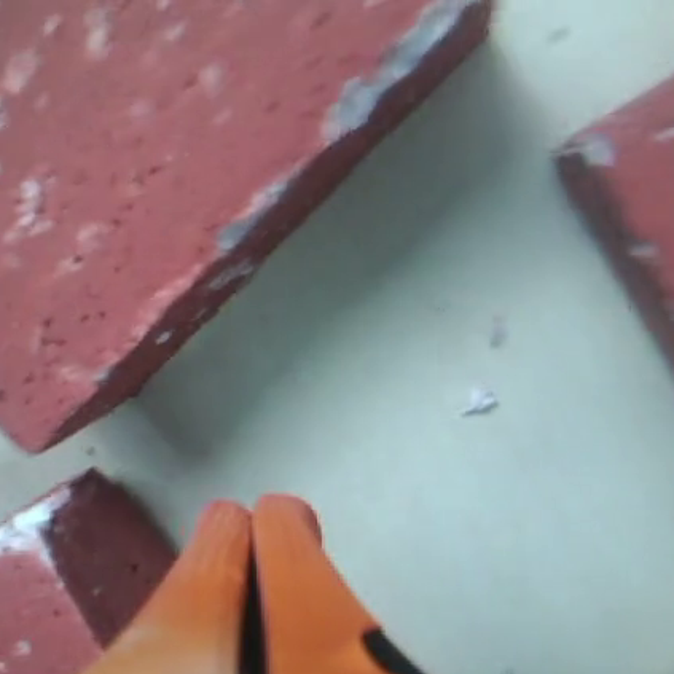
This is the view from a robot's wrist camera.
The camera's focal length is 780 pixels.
[request] up or down in the cam view to aim at the brick @ [58, 179]
Answer in JSON.
[reply] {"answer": "up"}
[request] How far laterally do the gripper fingers have to travel to be aligned with the brick @ [58, 179]? (Unit: mm) Answer in JSON. Use signs: + is right.
[reply] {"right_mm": -37}
[request] From the fingertips, how far forward (along the gripper axis) is the brick @ [58, 179]? (Unit: mm) Answer in JSON.
[reply] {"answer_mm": 50}
